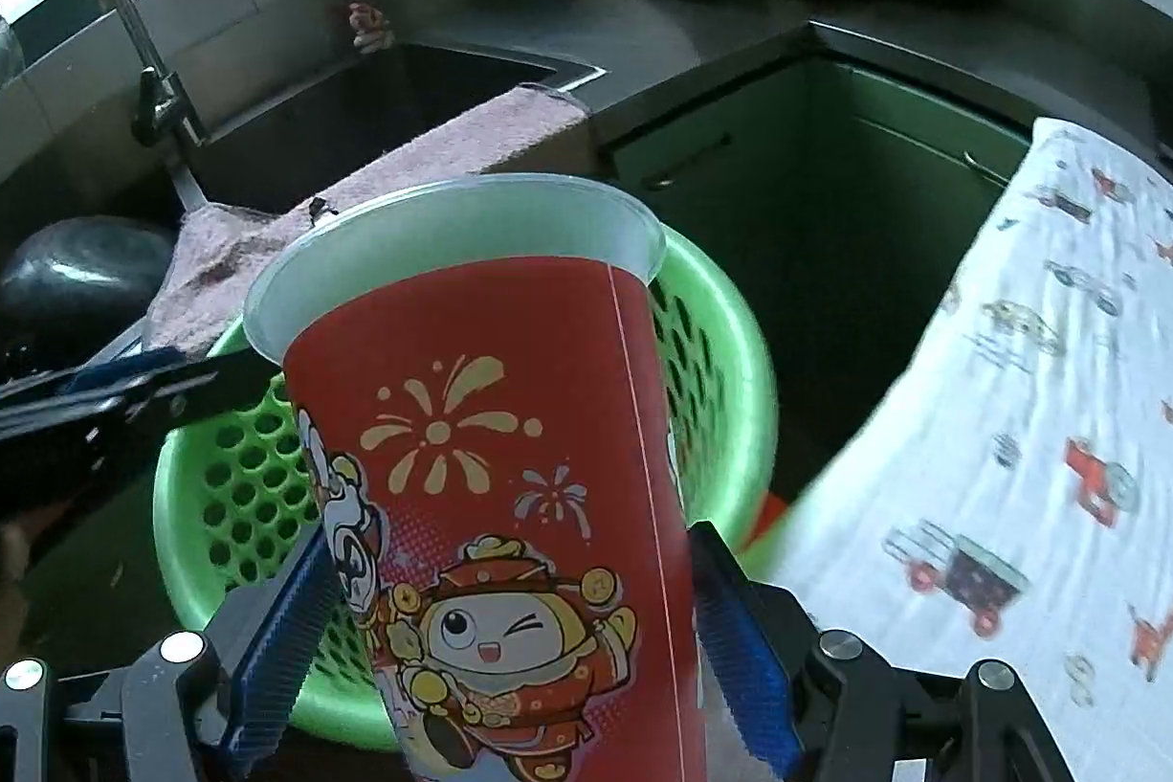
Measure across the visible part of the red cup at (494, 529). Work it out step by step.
Physical size ~ 6.0 cm
Edges: (330, 544), (683, 514)
Apparent size = sqrt((683 - 330)**2 + (544 - 514)**2) = 354 px
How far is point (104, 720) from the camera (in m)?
0.060
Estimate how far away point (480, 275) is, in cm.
8.6
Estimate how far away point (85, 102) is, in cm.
55.9
